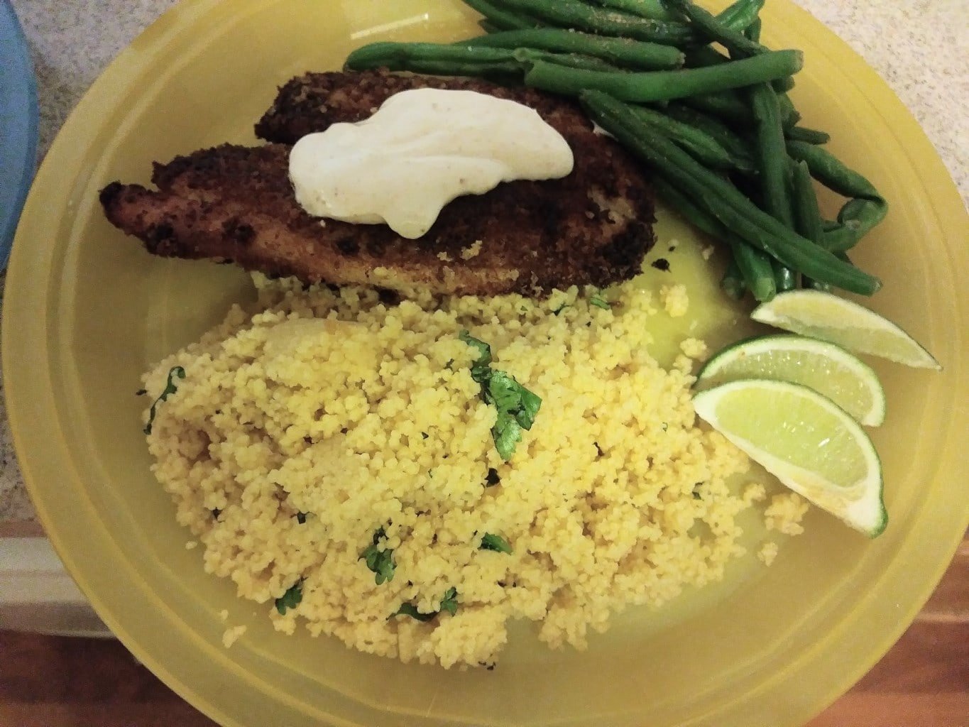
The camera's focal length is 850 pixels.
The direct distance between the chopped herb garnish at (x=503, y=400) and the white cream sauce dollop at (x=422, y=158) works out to 6 cm.
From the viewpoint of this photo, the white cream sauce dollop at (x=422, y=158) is 22 cm away.
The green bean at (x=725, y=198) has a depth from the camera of 24 cm.
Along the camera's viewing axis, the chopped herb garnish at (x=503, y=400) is 21 cm out.
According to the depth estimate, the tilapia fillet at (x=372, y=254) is 23 cm from the camera.
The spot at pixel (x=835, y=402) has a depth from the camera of 23 cm.
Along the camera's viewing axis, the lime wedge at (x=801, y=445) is 23 cm out.
